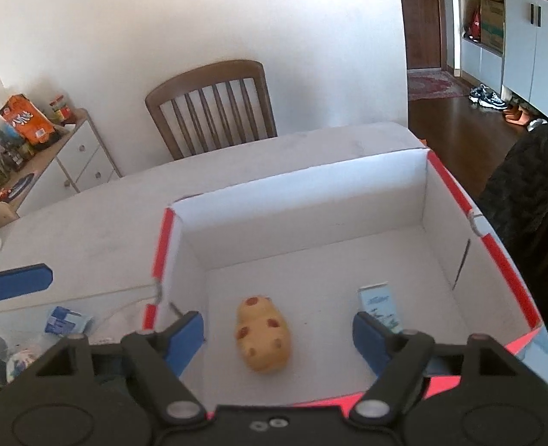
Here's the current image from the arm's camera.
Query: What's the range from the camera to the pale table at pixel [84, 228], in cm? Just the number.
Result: 53.5
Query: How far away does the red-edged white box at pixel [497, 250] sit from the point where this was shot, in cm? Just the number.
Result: 19.4
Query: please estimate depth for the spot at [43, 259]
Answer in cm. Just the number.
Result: 50.7
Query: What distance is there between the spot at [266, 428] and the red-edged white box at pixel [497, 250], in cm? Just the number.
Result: 22.3
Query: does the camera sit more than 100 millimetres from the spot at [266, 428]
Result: No.
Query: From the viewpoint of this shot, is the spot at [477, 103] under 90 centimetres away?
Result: No.
